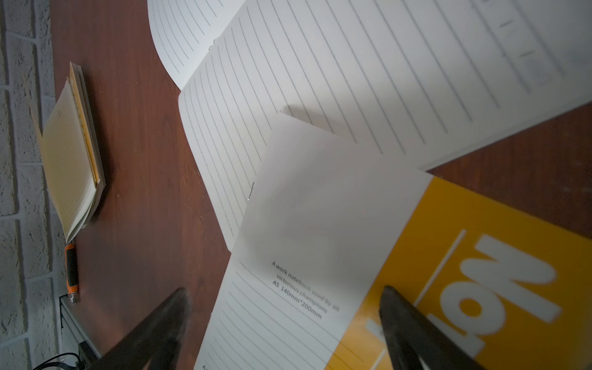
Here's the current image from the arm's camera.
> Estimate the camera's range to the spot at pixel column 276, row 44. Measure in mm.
approximately 118 mm
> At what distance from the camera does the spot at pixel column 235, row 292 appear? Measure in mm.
approximately 155 mm
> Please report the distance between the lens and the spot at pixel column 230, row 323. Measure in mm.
approximately 160 mm
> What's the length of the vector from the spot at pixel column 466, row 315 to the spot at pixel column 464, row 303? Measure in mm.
approximately 5 mm
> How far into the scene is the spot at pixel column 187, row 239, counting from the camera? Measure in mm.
approximately 189 mm
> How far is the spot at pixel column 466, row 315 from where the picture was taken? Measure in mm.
approximately 81 mm
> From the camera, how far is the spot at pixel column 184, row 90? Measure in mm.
approximately 171 mm
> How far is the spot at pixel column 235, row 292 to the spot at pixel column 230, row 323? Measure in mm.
approximately 26 mm
